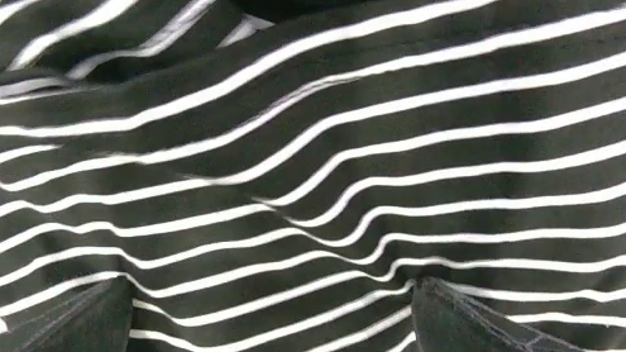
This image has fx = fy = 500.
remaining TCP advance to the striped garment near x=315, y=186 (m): 0.008
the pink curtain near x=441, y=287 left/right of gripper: No pink curtain in this image
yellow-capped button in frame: False
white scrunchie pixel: White scrunchie not visible
